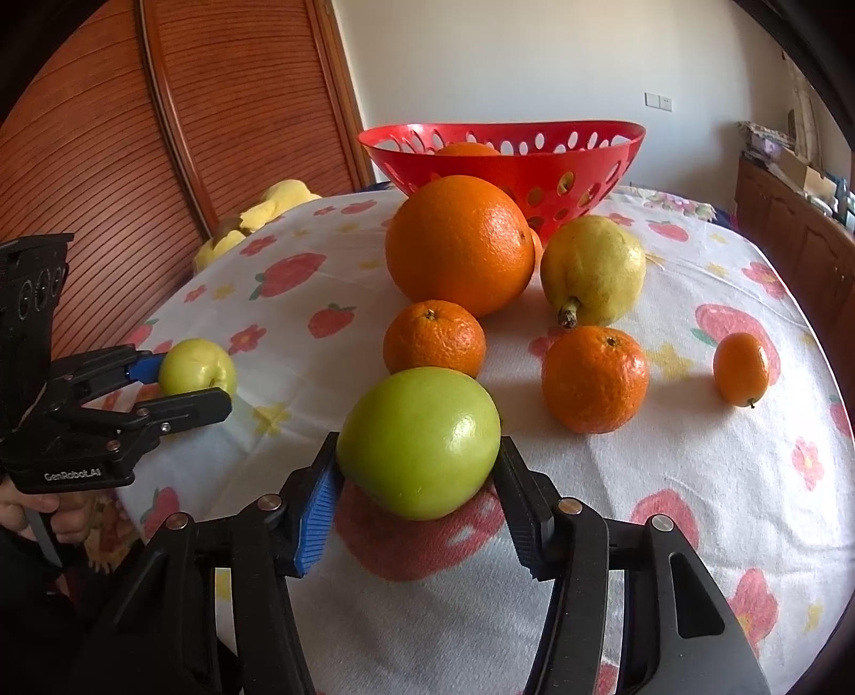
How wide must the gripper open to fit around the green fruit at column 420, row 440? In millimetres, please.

A gripper closing on the green fruit at column 420, row 440 needs an opening of about 45mm.

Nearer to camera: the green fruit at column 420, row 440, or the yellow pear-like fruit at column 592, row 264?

Of the green fruit at column 420, row 440 and the yellow pear-like fruit at column 592, row 264, the one in front from the camera's view is the green fruit.

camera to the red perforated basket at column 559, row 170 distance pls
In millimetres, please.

Seen from the camera, the red perforated basket at column 559, row 170 lies at a depth of 157mm.

